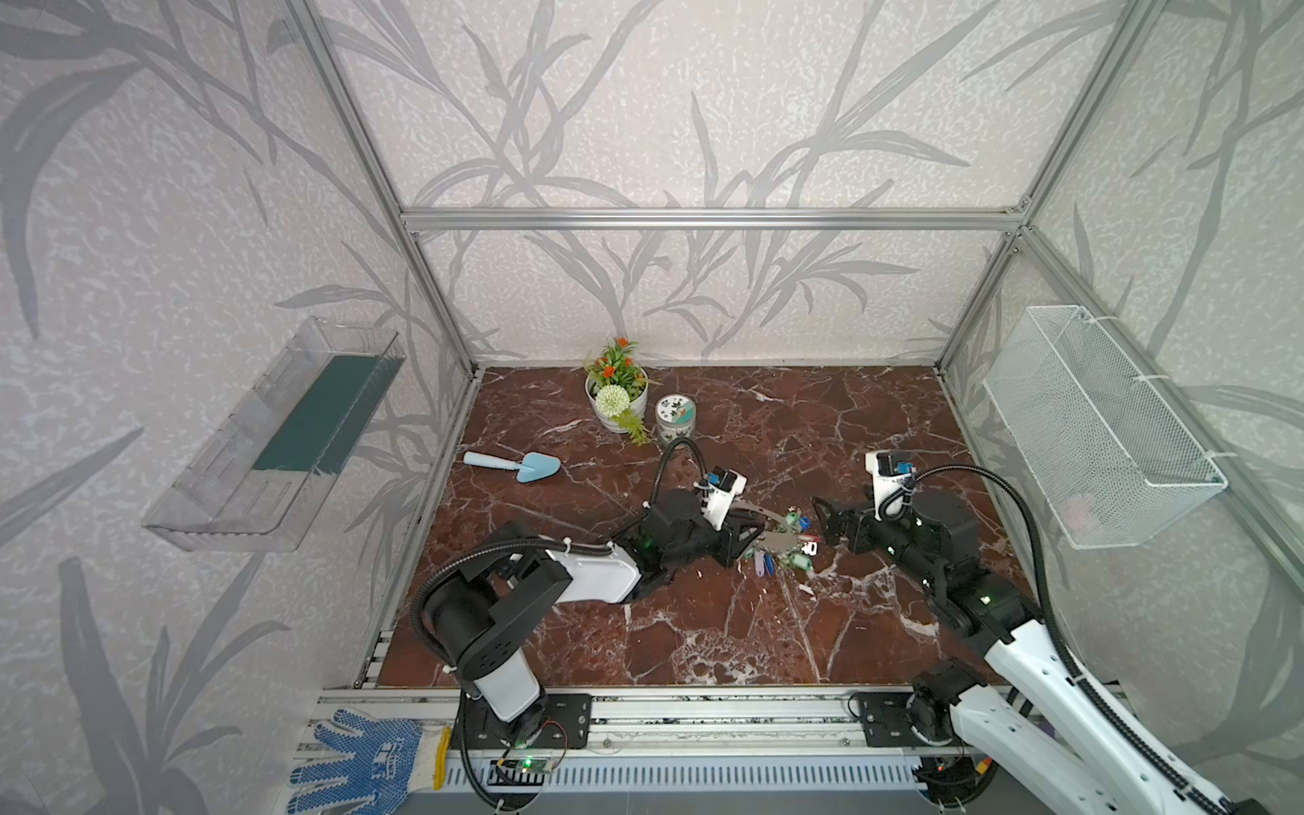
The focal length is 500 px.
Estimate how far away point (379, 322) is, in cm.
94.3
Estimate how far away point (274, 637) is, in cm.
70.5
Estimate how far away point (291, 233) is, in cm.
73.2
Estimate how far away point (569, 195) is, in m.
0.961
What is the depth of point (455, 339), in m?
1.183
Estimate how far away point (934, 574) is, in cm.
59.6
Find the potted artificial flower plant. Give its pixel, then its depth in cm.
(615, 386), 98.9 cm
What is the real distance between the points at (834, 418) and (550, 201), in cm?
75.4
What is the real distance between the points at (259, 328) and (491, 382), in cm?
55.2
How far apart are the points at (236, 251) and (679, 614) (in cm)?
82.1
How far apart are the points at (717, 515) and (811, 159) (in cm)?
66.0
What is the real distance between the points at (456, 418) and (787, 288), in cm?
83.6
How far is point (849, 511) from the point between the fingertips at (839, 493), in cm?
9.8
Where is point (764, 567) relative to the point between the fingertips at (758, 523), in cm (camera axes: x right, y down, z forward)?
1.6, 8.8, 4.5
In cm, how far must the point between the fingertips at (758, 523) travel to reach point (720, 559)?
10.5
